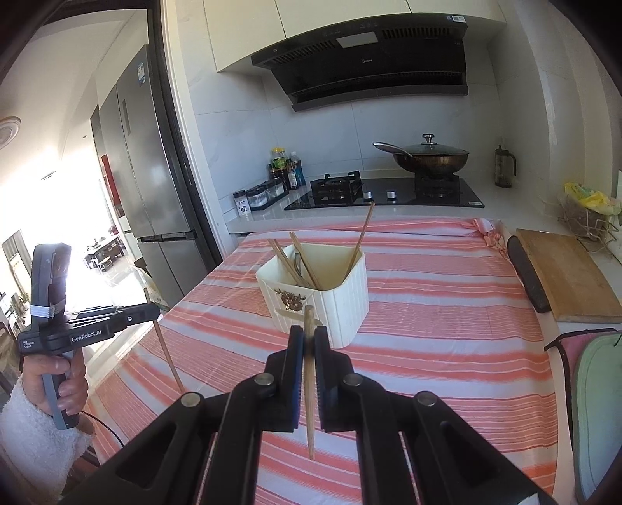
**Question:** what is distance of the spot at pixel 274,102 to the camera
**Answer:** 1.129m

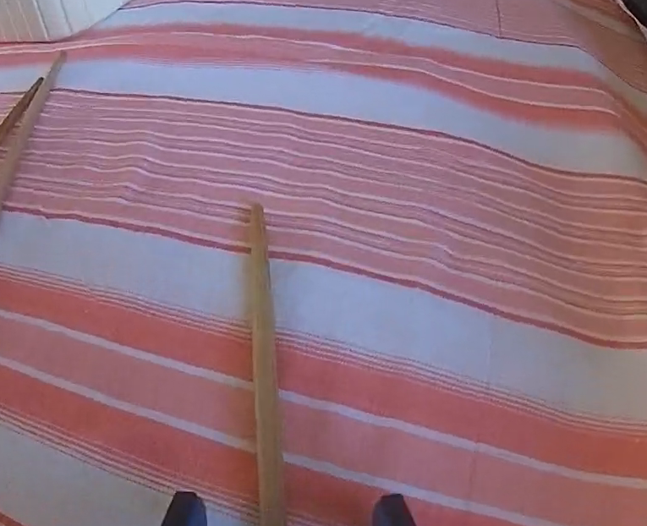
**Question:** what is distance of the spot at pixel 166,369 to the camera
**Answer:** 0.146m

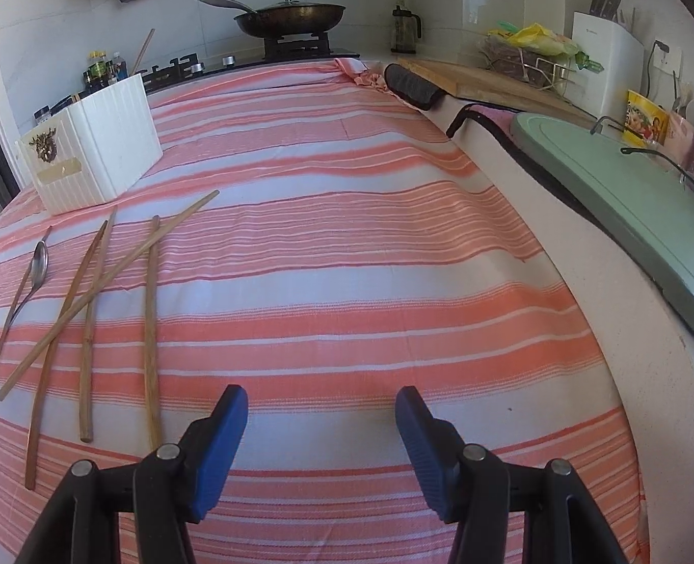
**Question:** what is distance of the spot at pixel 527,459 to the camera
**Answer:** 0.097m

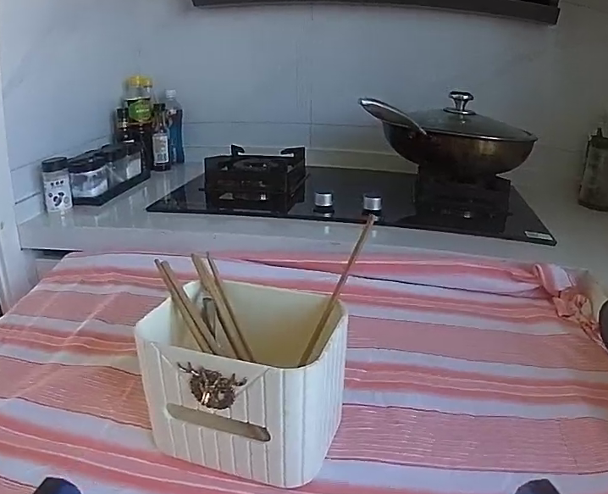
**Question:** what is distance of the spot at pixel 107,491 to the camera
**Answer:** 0.387m

